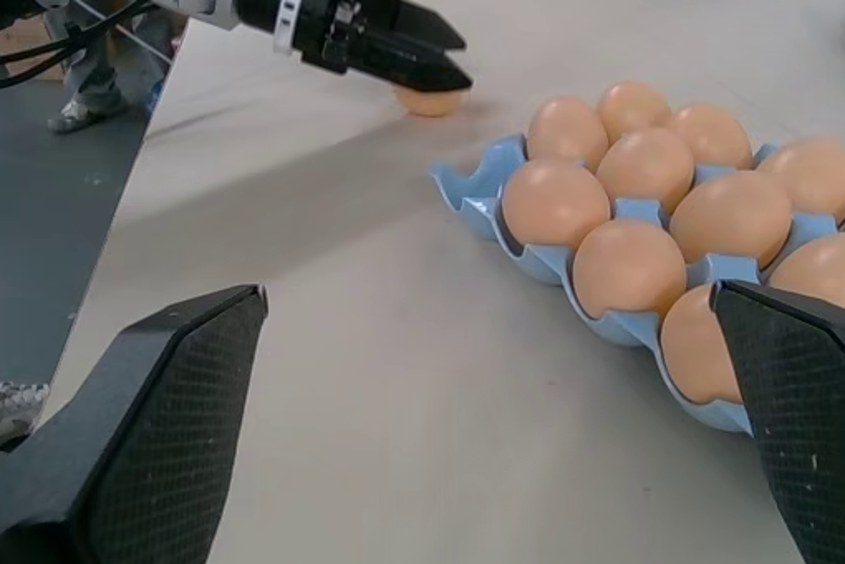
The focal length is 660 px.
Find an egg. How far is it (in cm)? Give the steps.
Location: (628, 267)
Endpoints: (571, 269), (682, 264)
Apparent size = √((682 - 571)² + (269 - 264)²) = 111 px
Real size ≈ 4.0 cm
Depth = focal length · real size / apparent size = 660 · 4.0 / 111 = 23.8 cm
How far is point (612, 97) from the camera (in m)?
0.359
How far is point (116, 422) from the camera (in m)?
0.062
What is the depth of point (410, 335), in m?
0.276
